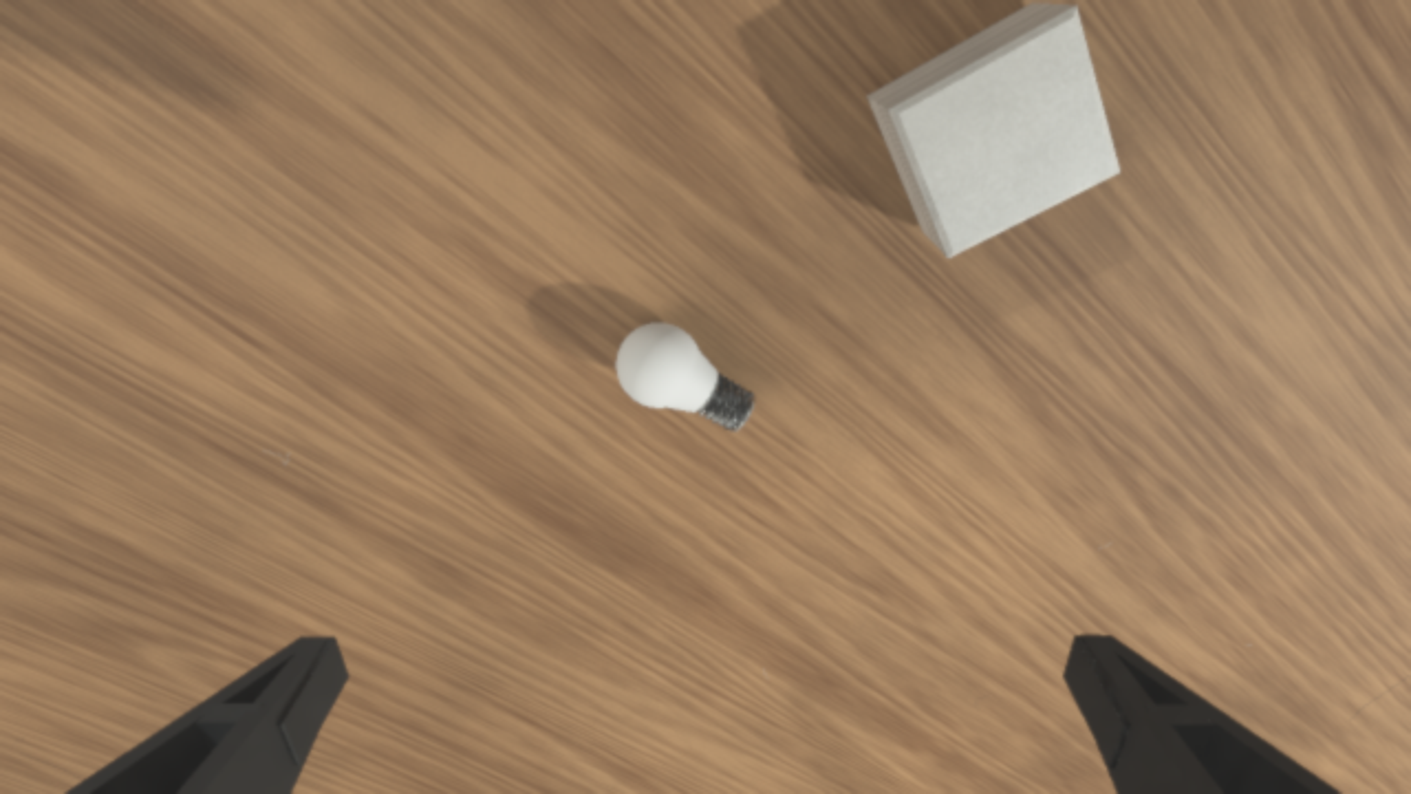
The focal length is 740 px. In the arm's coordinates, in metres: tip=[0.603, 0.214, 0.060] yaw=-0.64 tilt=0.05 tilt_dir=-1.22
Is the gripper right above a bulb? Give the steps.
Bulb: pixel (680, 376)
Going straight down, the gripper lands at: (693, 382)
Offset right in the image ~ -0.003 m
Offset up in the image ~ 0.003 m
Image right, in the arm's axes = (cos(yaw), sin(yaw)) = (cos(-0.64), sin(-0.64)) = (0.802, -0.597)
Image up, in the arm's axes = (-sin(yaw), cos(yaw)) = (0.597, 0.802)
Move = offset right * image right + offset up * image up = -0.003 * (0.802, -0.597) + 0.003 * (0.597, 0.802) = (-0.001, 0.004) m
Target = tip + move = (0.603, 0.214) + (-0.001, 0.004) = (0.602, 0.218) m
Length of the move = sqrt((-0.001)**2 + 0.004**2) = 0.004 m
Lined up (within 0.02 m)? 0.004 < 0.02, so yes
